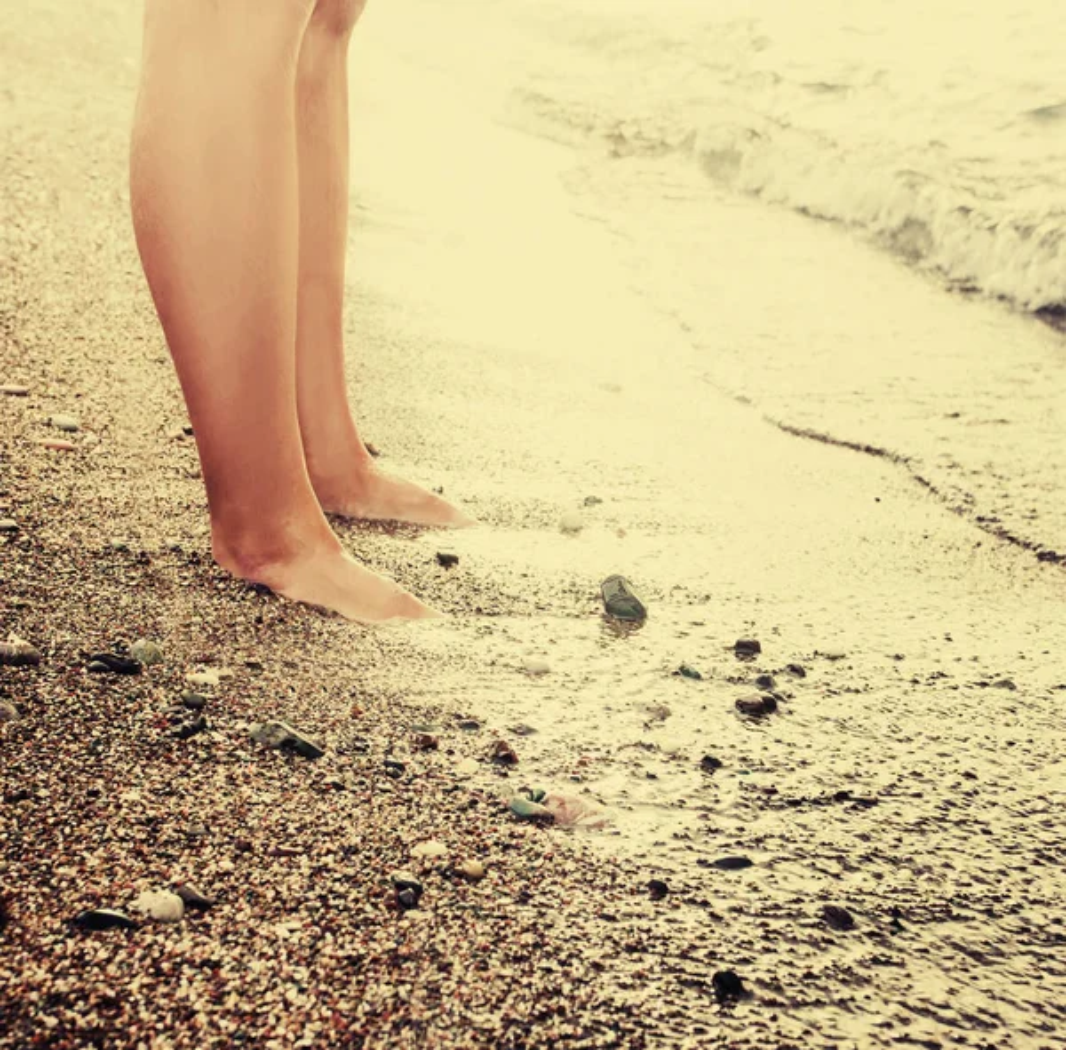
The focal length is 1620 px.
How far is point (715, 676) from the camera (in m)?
1.774
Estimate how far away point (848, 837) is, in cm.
145.8
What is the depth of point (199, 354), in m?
1.605
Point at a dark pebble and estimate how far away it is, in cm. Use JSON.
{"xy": [103, 919], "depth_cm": 118.6}
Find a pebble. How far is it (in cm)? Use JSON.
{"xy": [285, 738], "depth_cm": 144.1}
